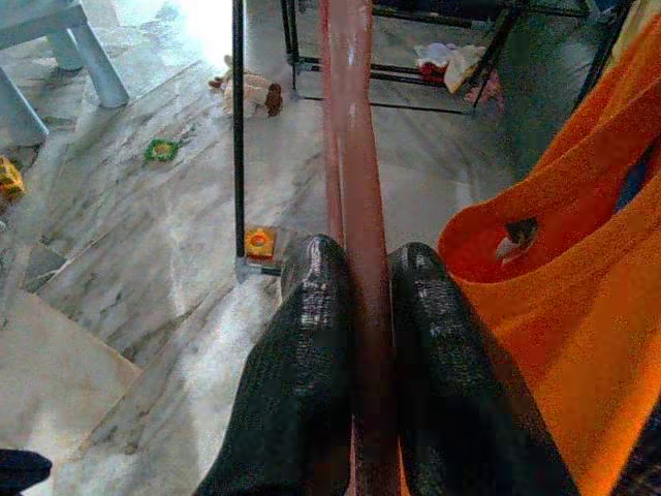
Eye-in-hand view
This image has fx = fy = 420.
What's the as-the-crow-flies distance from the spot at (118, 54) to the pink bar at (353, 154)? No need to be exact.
1456 mm

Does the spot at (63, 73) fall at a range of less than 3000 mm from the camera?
Yes

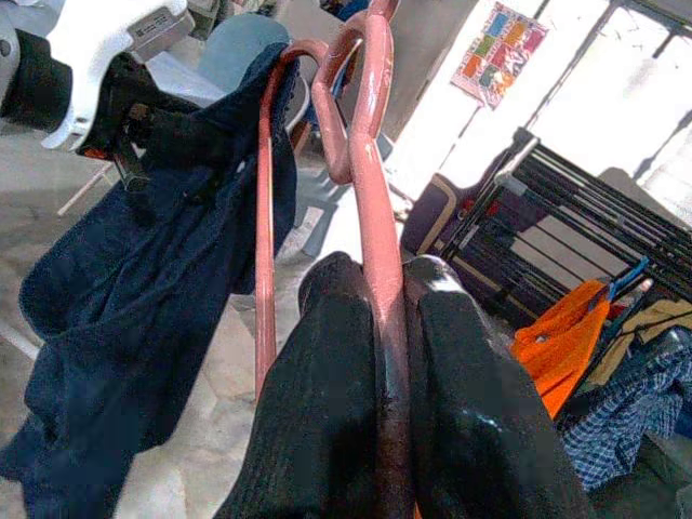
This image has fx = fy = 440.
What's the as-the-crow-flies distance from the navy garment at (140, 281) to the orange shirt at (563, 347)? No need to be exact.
718 mm

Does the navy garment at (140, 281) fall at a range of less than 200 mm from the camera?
No

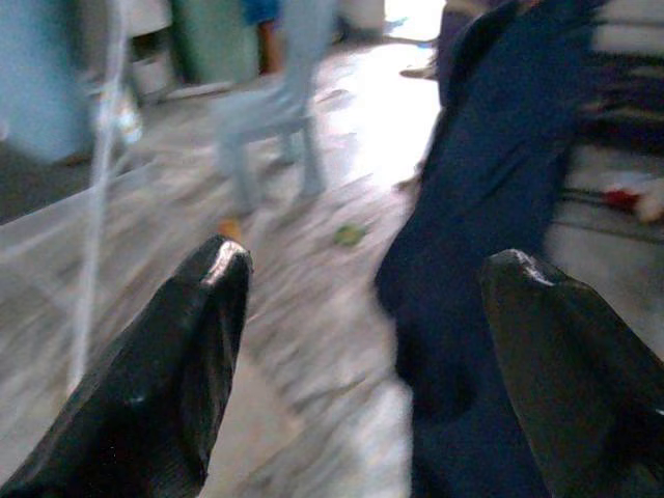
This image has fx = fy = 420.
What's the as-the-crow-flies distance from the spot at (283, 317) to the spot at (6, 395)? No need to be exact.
591 mm

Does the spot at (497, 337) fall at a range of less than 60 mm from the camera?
No

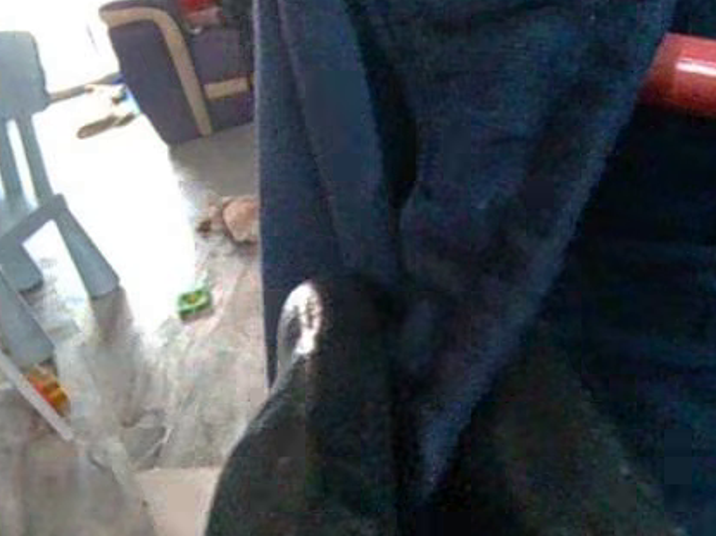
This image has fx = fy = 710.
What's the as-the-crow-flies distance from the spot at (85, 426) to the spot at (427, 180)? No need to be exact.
1264 mm

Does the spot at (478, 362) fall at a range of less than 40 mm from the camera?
No

